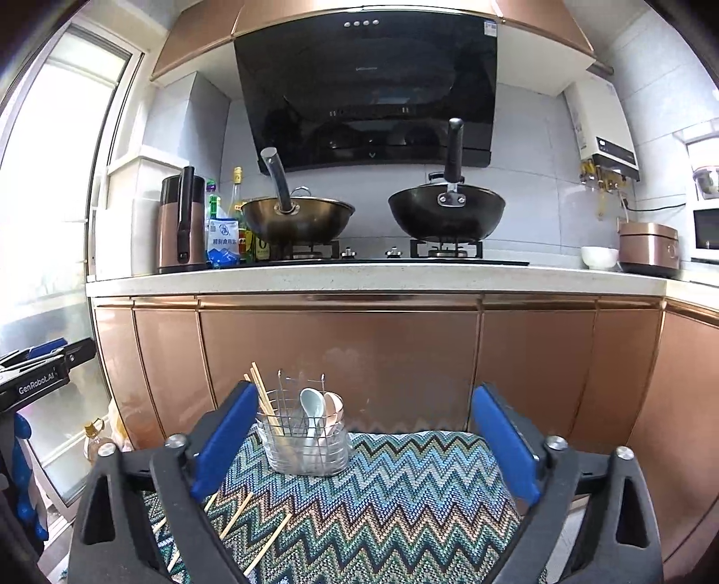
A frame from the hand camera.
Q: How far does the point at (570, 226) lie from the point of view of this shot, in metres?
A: 0.922
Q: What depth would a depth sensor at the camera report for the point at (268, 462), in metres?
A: 0.422
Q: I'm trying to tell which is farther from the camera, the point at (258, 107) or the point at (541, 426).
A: point at (258, 107)
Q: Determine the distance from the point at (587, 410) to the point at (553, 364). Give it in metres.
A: 0.202
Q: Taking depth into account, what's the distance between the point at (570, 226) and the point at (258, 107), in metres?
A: 1.324
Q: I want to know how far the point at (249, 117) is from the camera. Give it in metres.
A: 0.775
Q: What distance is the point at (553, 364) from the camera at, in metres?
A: 0.468
